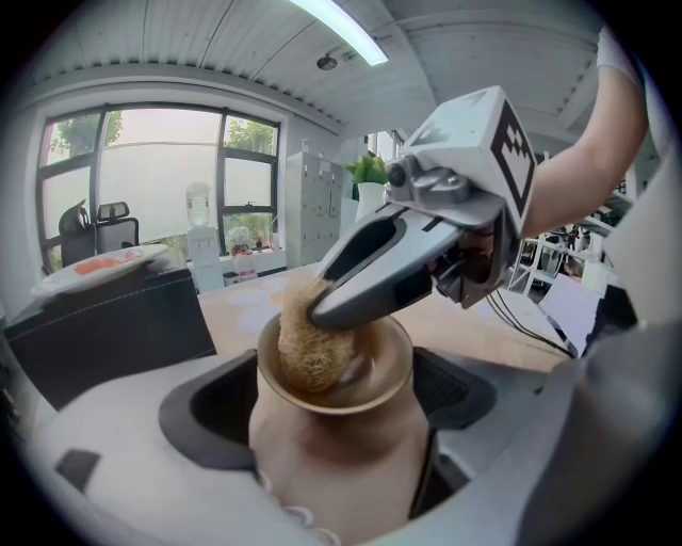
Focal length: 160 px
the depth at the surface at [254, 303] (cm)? 23.9 cm
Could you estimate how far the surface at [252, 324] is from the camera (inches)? 7.5 in
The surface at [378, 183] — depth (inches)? 15.1 in
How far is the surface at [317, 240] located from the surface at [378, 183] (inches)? 85.3 in
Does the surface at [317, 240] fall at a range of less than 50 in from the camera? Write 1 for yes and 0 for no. 0
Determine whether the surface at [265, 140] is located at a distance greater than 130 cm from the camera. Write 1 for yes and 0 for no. 1
